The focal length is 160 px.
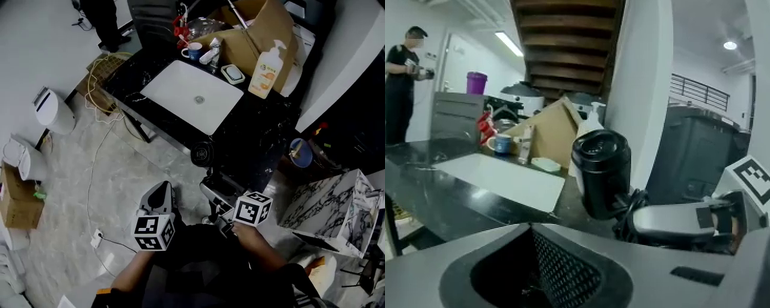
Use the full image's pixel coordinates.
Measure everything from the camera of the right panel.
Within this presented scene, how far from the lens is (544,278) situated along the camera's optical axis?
0.088 metres

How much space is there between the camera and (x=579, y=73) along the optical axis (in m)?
2.419

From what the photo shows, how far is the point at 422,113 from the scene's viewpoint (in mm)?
1646

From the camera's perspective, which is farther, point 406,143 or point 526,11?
point 526,11

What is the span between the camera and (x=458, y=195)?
0.294m

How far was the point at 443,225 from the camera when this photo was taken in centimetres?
28.4

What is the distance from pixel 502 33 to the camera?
241.4 centimetres

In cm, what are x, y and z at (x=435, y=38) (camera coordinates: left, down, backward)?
(210.2, -188.5, -148.2)

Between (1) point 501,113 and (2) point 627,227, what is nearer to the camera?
(2) point 627,227

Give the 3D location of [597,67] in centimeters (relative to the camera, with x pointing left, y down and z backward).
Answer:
(-34.4, -128.0, -227.0)

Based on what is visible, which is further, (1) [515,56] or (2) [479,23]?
(1) [515,56]

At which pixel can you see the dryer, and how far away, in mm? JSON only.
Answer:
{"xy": [603, 174], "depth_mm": 180}

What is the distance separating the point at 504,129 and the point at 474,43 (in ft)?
10.322

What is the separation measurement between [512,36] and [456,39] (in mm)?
1220

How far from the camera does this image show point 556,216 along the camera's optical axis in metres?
0.356

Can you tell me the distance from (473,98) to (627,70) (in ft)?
5.143

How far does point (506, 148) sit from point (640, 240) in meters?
0.679

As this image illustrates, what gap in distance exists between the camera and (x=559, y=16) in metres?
1.640
